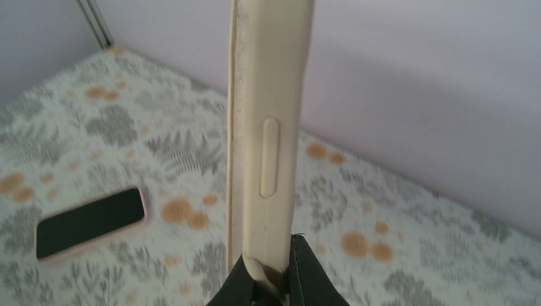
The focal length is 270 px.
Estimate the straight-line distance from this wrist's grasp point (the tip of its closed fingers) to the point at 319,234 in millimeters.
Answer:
339

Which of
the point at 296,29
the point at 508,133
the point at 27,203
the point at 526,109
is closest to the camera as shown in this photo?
the point at 296,29

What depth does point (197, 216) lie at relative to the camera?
1.402 ft

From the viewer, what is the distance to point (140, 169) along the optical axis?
477 mm

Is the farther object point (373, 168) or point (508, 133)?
point (373, 168)

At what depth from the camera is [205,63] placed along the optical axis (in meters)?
0.58

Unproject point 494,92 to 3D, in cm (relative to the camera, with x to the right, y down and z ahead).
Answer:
(26.3, -7.5, 31.9)

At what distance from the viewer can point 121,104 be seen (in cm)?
57.5

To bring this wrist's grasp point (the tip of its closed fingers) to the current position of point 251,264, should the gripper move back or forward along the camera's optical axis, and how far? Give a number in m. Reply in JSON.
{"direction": "back", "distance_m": 0.028}

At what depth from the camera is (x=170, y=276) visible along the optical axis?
1.221ft

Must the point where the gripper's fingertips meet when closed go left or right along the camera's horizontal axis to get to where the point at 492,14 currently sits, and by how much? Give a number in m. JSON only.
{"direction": "right", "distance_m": 0.221}

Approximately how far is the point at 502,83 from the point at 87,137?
652 millimetres

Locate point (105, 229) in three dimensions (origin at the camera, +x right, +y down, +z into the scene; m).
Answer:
(-0.245, 0.109, 0.400)

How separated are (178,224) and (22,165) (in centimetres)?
31.2

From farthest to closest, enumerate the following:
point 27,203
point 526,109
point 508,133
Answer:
point 27,203, point 508,133, point 526,109

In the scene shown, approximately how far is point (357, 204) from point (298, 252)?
1.306 ft

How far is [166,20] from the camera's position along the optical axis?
55.8 centimetres

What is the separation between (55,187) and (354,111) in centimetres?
51.3

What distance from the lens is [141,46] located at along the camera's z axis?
0.67 m

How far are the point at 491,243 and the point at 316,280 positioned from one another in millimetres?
488

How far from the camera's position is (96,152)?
0.50 metres

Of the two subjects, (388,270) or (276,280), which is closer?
(276,280)

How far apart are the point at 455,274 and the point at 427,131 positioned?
0.21 meters

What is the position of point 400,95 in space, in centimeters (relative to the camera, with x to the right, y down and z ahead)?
(18.3, -8.5, 38.8)

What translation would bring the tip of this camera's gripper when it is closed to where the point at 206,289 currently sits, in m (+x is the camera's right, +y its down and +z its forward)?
(-0.089, 0.145, 0.269)

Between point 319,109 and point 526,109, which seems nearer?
point 526,109

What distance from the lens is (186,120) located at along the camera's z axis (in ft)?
1.81
